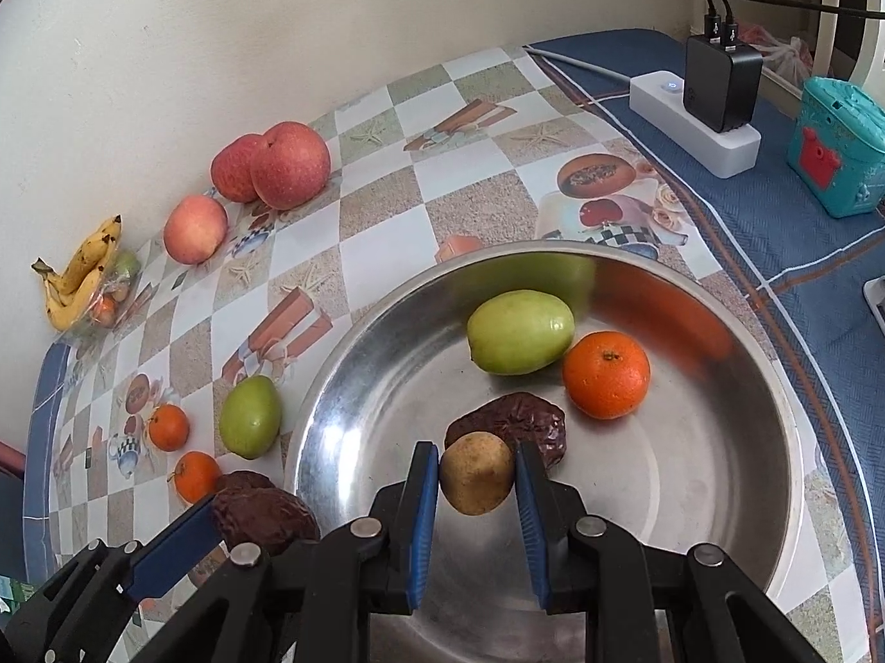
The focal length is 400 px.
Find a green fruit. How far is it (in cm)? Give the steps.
Location: (520, 332)
Edge pixels: (467, 343), (574, 321)
Apparent size = sqrt((574 - 467)**2 + (343 - 321)**2) = 109 px
Physical size ~ 4.9 cm
Depth = focal length * physical size / apparent size = 400 * 4.9 / 109 = 18.0 cm
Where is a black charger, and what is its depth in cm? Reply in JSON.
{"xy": [708, 103], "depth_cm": 18.6}
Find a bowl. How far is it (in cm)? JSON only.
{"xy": [730, 488], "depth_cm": 13.9}
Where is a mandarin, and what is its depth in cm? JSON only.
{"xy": [605, 374], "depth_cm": 15.1}
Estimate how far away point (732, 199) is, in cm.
20.2
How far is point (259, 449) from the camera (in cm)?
19.5
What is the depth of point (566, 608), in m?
0.065
